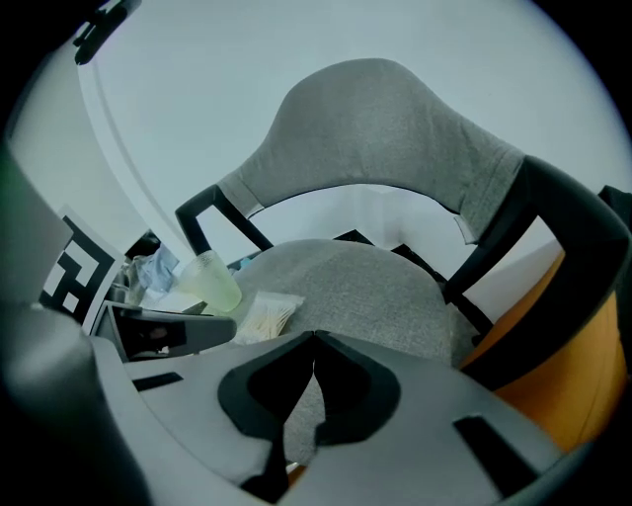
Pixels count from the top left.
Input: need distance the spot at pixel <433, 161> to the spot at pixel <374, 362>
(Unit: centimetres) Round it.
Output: about 27 centimetres
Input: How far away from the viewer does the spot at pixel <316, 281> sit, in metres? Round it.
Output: about 0.26 metres
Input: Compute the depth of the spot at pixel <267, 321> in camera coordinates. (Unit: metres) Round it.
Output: about 0.19 metres
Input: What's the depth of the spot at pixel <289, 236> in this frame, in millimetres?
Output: about 778 millimetres
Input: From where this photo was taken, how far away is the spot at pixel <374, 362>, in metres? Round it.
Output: about 0.06 metres
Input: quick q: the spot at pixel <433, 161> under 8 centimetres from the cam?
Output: no
